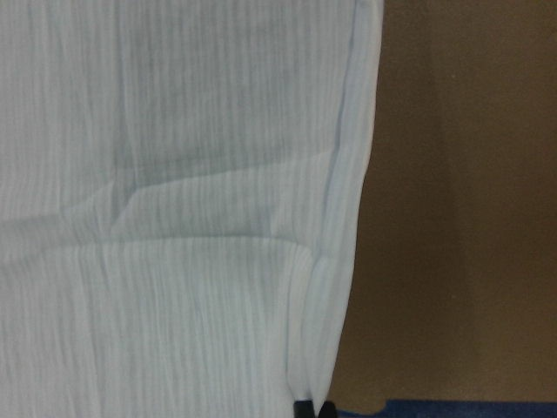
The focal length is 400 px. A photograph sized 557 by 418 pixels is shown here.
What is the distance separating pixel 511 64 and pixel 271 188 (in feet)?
0.405

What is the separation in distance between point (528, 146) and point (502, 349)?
0.096 meters

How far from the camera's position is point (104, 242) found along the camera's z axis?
0.682 ft

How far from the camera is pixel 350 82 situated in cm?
18.9

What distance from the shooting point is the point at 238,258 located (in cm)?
20.0

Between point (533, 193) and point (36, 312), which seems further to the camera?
point (36, 312)

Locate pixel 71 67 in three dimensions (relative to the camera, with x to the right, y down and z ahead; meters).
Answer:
(-0.106, -0.071, 0.205)

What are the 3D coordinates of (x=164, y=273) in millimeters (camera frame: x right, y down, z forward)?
(-59, 33, 206)

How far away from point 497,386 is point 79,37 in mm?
268

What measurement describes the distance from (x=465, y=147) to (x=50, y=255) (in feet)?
0.704

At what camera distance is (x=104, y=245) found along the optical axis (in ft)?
0.683

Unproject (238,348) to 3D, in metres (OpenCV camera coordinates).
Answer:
(-0.021, 0.071, 0.204)

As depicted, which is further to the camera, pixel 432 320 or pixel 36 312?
pixel 36 312

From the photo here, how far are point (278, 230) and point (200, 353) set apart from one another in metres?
0.075

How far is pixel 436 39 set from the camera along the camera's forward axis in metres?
0.185

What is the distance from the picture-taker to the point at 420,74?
0.187m

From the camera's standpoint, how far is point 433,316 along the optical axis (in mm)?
193

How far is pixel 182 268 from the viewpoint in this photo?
0.204 m

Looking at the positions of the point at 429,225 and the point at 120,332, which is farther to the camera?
the point at 120,332

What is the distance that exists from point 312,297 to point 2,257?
0.547 feet

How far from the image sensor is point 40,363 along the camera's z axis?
217 millimetres
